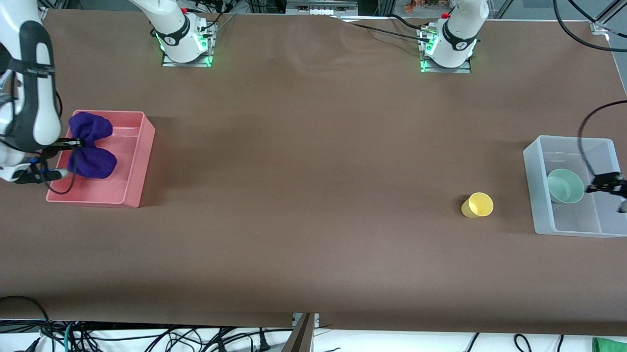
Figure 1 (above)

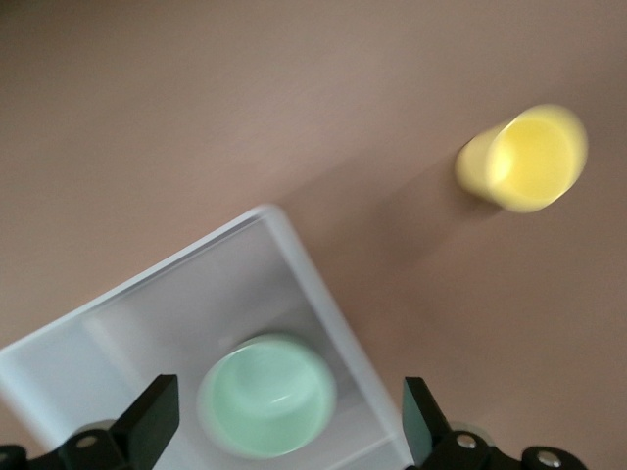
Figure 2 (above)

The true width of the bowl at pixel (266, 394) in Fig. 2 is 15.6 cm.
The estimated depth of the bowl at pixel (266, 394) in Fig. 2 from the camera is 41.4 cm.
